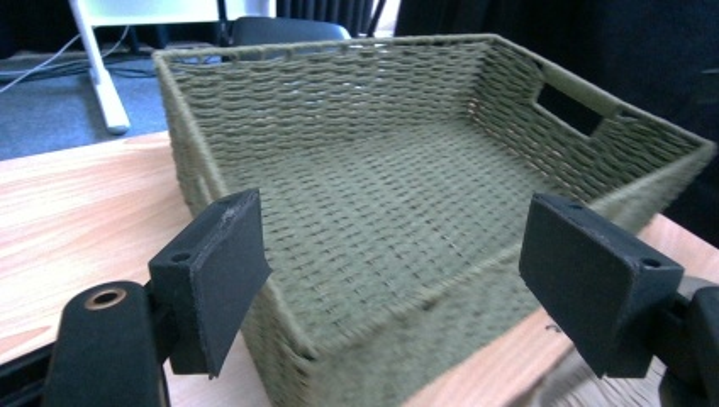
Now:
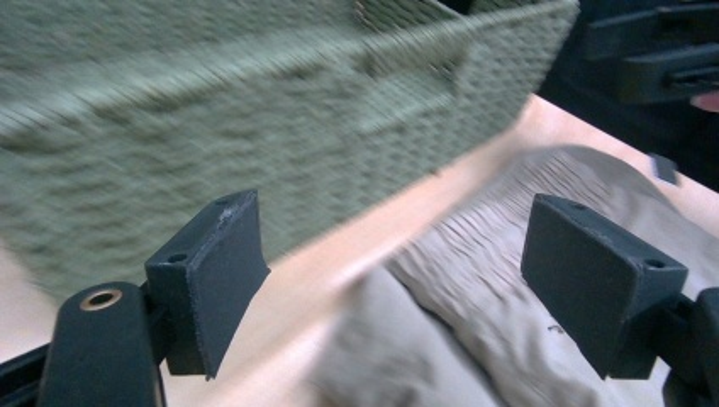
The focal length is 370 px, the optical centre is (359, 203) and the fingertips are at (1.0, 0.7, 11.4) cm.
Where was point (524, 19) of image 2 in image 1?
[671, 173]
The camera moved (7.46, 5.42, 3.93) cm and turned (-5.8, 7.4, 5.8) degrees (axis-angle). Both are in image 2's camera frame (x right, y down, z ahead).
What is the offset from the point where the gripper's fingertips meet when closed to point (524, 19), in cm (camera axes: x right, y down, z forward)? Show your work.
In image 1: (671, 173)
Lens distortion: small
With the camera's turn undone = (671, 173) rotated by (5.8, -7.4, -5.8) degrees = (595, 112)
Disparity in y = 112 − 19 = 93 px
Pixels from centre = 112 − 203 = -91 px
Depth = (focal length × move down − pixels from centre × move ahead) ÷ disparity = (370 × 5.42 − (-91) × 3.93) ÷ 93 = (2005.4 − (-357.63)) ÷ 93 = 2363.03 ÷ 93 = 25.4 cm
Right of the camera ≈ 11.5 cm
Down from the camera ≈ -12.8 cm
Offset = (right, down, depth) − fingertips = (11.5, -12.8, 25.4) − (1.0, 0.7, 11.4) = (10.5, -13.5, 14.0) cm
If I closed now, would that point be between the fingertips? no
